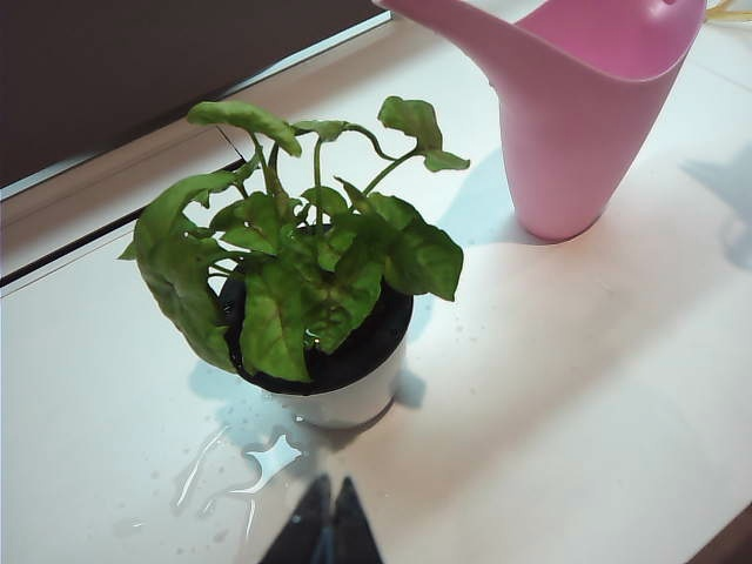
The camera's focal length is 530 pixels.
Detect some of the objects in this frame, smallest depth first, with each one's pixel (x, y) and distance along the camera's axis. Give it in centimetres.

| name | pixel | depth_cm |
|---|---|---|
| green potted plant | [307, 297] | 26.8 |
| pink watering can | [581, 86] | 35.3 |

